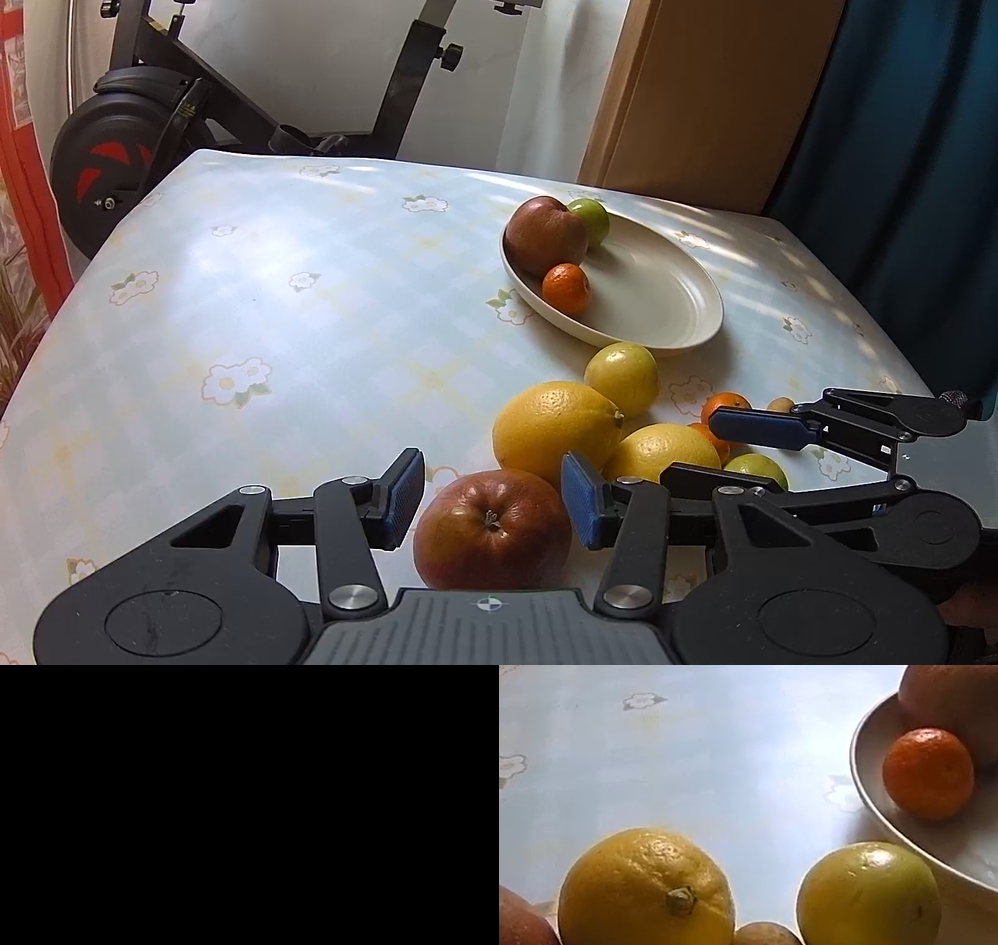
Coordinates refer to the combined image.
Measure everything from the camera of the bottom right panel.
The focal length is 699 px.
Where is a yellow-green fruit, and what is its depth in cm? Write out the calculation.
Location: (870, 911)
Endpoints: (796, 920), (941, 902)
Span in the image = sqrt((941 - 796)^2 + (920 - 902)^2) = 146 px
Physical span ≈ 4.7 cm
Distance from the camera = focal length * physical span / span in the image = 699 * 4.7 / 146 = 22.5 cm
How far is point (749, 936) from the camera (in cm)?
22.3
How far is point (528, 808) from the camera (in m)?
0.329
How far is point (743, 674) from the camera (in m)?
0.433
